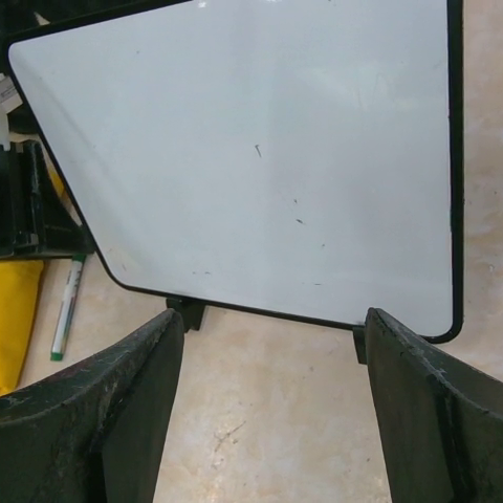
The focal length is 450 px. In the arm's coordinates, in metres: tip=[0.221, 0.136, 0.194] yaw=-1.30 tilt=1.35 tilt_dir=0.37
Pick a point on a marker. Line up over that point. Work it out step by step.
Marker: at (68, 303)
Where the gripper would land: (385, 400)
Offset right in the image ≈ -0.298 m
Offset up in the image ≈ 0.107 m
Image right, in the arm's axes = (cos(yaw), sin(yaw)) = (cos(-1.30), sin(-1.30)) = (0.267, -0.964)
Image up, in the arm's axes = (-sin(yaw), cos(yaw)) = (0.964, 0.267)
Move = offset right × image right + offset up × image up = -0.298 × (0.267, -0.964) + 0.107 × (0.964, 0.267) = (0.024, 0.316) m
New position = tip + move = (0.221, 0.136) + (0.024, 0.316) = (0.245, 0.452) m
Distance to move = √(0.024² + 0.316²) = 0.317 m
Already lined up (within 0.02 m)? 0.317 ≥ 0.02, so no
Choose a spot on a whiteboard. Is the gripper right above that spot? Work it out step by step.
Whiteboard: at (244, 115)
Where the gripper would land: (385, 400)
Offset right in the image ≈ -0.034 m
Offset up in the image ≈ 0.129 m
Image right, in the arm's axes = (cos(yaw), sin(yaw)) = (cos(-1.30), sin(-1.30)) = (0.267, -0.964)
Image up, in the arm's axes = (-sin(yaw), cos(yaw)) = (0.964, 0.267)
Move = offset right × image right + offset up × image up = -0.034 × (0.267, -0.964) + 0.129 × (0.964, 0.267) = (0.115, 0.067) m
New position = tip + move = (0.221, 0.136) + (0.115, 0.067) = (0.336, 0.203) m
Distance to move = √(0.115² + 0.067²) = 0.133 m
Lined up (within 0.02 m)? 0.133 ≥ 0.02, so no
